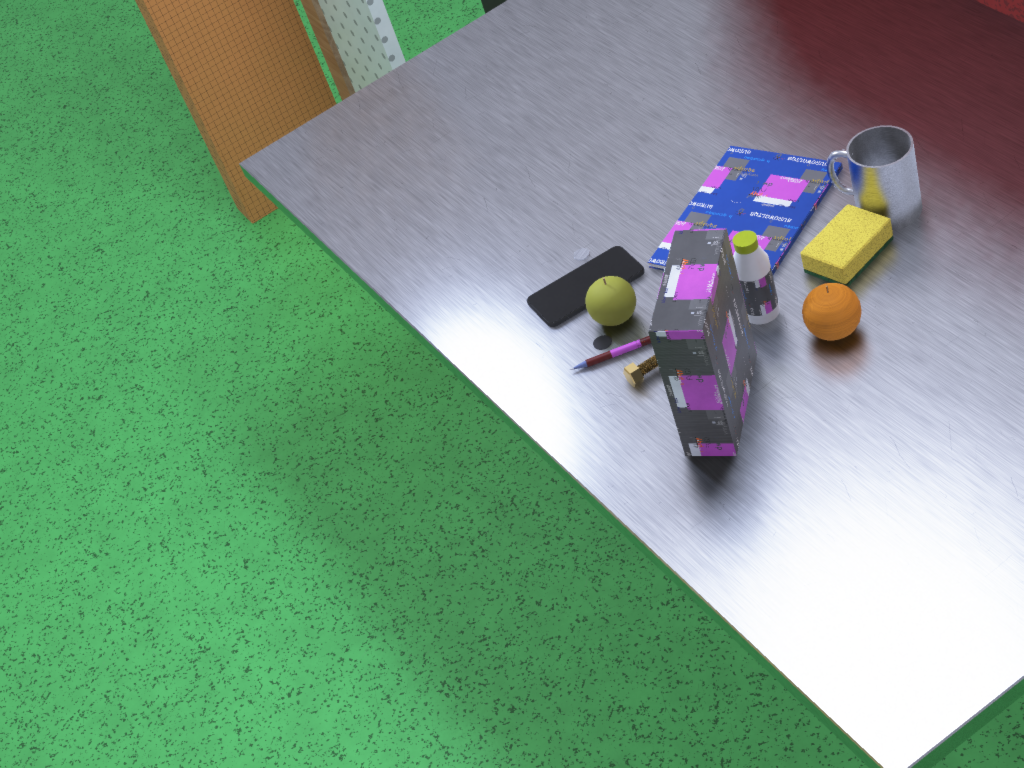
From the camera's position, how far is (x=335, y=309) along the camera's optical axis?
359.9 centimetres

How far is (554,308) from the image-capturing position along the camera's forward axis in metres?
2.32

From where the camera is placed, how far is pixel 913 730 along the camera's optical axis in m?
1.74

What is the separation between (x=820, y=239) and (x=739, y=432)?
31.5 cm

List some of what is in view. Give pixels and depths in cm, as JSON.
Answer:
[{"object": "mug", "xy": [882, 174], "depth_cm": 219.2}, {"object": "sponge", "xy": [847, 245], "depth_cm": 220.7}]

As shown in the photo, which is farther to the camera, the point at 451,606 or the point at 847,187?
the point at 451,606

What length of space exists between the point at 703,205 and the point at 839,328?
352 millimetres

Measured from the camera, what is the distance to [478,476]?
3153 mm

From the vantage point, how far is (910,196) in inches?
87.74

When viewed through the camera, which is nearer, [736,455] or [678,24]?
[736,455]

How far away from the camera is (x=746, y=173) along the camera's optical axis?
7.882 feet

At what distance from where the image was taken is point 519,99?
269.1 centimetres

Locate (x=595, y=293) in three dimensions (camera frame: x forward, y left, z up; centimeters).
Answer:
(224.0, -10.8, 11.7)

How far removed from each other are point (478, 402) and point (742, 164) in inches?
39.77

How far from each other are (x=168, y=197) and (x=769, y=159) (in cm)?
201.5

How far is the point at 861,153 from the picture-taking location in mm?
2261

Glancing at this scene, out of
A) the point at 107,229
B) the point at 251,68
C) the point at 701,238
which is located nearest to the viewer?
the point at 701,238

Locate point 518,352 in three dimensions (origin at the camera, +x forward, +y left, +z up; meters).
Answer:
(2.287, -0.009, 0.041)
